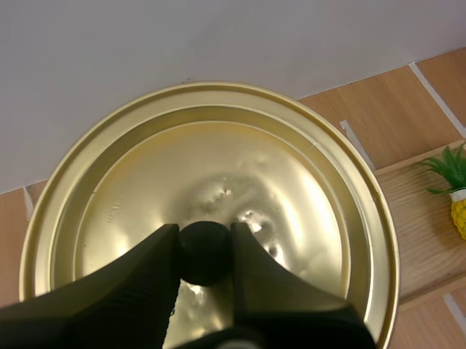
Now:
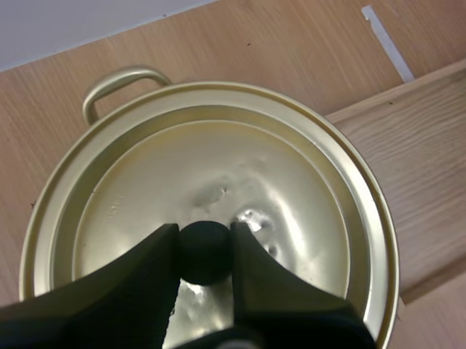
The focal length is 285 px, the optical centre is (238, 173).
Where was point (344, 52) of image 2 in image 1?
hidden
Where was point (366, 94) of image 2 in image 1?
hidden
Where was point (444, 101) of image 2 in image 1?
[395, 186]
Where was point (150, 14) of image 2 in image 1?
hidden
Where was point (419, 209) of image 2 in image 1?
hidden
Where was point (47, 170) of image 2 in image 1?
hidden
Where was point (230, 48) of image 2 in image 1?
hidden
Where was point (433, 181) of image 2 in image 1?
hidden
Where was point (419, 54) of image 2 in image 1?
[379, 153]
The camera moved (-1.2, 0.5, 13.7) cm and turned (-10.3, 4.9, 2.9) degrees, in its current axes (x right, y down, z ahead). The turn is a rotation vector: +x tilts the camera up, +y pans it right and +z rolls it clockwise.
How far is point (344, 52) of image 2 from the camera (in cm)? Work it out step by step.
Match in image 1: hidden, so can't triangulate
Estimated depth ~ 27.1 cm
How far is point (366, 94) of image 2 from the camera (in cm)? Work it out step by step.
Match in image 1: hidden, so can't triangulate
Estimated depth ~ 26.4 cm
